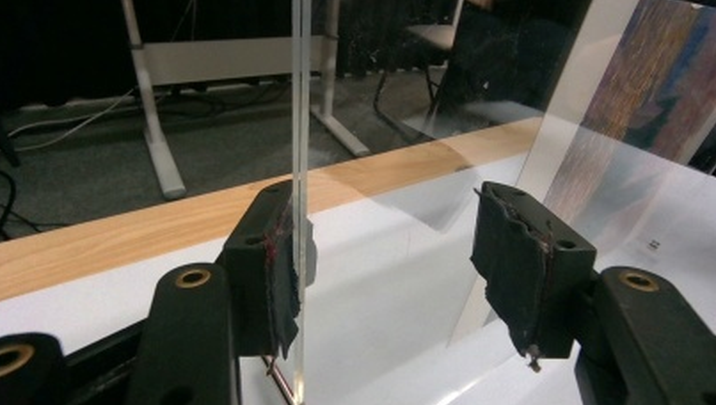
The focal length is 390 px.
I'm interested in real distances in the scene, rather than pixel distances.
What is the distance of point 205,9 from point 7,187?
1.06 meters

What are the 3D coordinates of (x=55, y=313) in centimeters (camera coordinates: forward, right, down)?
(21.6, -17.2, 6.3)

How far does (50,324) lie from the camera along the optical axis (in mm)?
210

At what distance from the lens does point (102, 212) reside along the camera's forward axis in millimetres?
1212

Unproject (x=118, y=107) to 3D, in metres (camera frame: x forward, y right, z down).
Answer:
(1.758, -1.115, -0.442)

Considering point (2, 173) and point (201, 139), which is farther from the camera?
point (201, 139)

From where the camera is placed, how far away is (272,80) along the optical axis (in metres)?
2.19

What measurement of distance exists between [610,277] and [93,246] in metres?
0.32

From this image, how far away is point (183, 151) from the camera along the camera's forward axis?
1549 millimetres

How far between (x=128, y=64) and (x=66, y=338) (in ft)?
6.17

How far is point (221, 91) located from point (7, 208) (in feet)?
3.75

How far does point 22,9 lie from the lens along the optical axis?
145.9cm

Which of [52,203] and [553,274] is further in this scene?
[52,203]

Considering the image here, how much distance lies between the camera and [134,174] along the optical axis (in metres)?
1.39

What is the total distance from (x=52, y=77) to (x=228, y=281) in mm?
2082

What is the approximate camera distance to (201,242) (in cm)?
29.8

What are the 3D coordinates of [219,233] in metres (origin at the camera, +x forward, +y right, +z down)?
(0.309, -0.112, 0.025)

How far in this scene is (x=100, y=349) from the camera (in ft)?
0.20

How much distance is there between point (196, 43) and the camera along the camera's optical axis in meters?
1.45

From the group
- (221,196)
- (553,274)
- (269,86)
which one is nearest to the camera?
(553,274)

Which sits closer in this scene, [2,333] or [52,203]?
[2,333]

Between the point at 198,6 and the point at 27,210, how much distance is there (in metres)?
1.09

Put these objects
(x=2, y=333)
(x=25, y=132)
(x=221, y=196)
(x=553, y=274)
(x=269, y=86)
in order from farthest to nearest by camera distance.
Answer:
(x=269, y=86), (x=25, y=132), (x=221, y=196), (x=2, y=333), (x=553, y=274)
